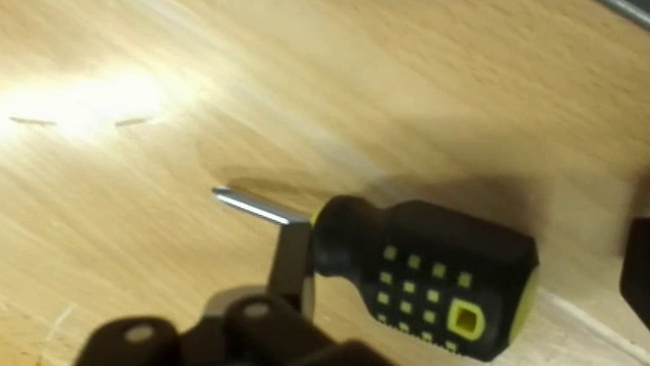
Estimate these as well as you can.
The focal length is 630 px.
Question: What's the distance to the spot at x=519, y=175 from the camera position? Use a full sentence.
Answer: The picture puts the spot at x=519, y=175 at a depth of 16.6 centimetres.

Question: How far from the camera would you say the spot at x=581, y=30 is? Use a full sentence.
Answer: The depth of the spot at x=581, y=30 is 14.9 centimetres.

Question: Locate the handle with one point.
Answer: x=438, y=282

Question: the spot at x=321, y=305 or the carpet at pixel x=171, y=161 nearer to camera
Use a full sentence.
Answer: I can't spot any carpet.

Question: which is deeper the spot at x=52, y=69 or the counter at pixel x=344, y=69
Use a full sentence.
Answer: Of the spot at x=52, y=69 and the counter at pixel x=344, y=69, the one sitting further away is the spot at x=52, y=69.

